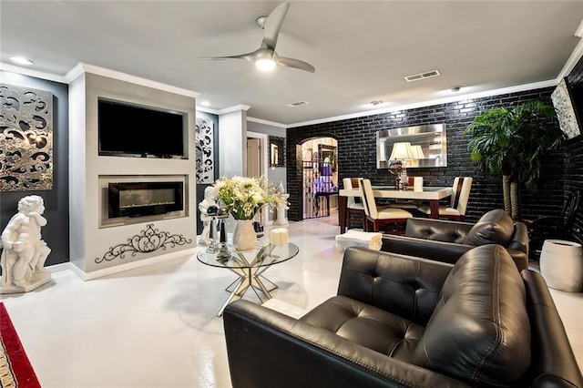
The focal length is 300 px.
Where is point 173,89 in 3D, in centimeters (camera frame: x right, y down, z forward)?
(-166, -147, 420)

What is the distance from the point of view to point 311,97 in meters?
4.89

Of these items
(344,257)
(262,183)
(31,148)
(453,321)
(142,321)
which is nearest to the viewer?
(453,321)

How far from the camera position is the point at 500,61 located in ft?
11.2

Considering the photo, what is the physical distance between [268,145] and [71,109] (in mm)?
3929

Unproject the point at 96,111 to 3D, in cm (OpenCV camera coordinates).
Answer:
(-226, -95, 346)

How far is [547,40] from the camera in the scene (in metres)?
2.92

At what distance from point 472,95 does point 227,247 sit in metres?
4.52

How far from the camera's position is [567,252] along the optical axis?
9.49 ft

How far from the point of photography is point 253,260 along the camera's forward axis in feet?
8.02

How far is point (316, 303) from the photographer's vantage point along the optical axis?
8.80ft

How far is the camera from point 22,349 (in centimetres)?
201

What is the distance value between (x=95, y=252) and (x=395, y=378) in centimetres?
372

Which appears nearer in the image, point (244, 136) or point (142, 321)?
point (142, 321)

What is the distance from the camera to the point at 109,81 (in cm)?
357

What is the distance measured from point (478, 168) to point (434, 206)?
145 cm

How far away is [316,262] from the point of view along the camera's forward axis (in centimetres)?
394

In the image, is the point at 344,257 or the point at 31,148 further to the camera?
the point at 31,148

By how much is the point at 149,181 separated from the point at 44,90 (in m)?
1.55

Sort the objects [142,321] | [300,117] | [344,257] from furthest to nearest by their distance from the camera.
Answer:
[300,117]
[142,321]
[344,257]

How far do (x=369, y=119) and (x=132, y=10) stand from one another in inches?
185

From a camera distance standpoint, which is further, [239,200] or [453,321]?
[239,200]

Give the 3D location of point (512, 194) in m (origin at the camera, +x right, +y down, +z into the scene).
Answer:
(3.07, 0.01, 4.16)
